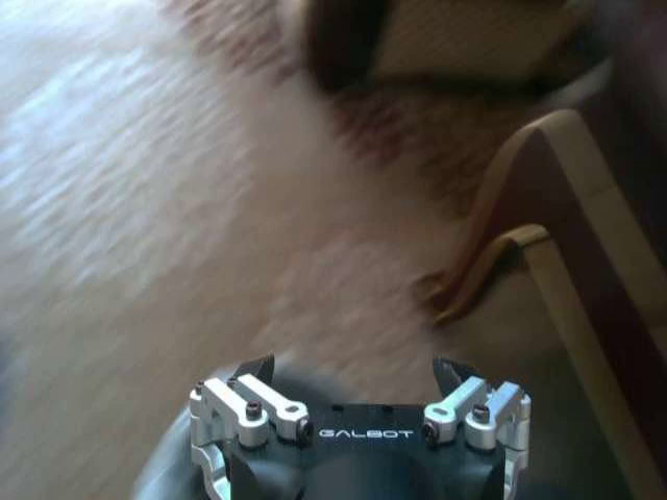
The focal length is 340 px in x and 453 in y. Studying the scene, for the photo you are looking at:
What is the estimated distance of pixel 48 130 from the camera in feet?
2.182

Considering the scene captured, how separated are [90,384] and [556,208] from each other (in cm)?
70.1

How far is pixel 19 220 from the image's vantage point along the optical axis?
57.9cm

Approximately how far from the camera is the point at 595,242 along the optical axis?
16.10 inches

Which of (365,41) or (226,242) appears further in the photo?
(365,41)

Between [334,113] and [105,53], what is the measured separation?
20.85 inches

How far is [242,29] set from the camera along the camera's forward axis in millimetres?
872

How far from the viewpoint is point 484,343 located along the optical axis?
2.376 ft

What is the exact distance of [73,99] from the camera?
702 millimetres

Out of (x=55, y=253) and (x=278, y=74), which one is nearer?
(x=55, y=253)

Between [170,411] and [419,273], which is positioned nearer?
[170,411]

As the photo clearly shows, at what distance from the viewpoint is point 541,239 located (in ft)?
1.636

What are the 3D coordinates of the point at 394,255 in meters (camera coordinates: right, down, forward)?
(0.126, 0.006, 0.754)

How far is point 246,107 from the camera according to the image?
2.578ft

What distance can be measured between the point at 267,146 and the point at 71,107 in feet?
1.311

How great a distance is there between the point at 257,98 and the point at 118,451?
1.967 ft

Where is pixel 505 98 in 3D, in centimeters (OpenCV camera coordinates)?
(53.9, -36.9, 108.1)
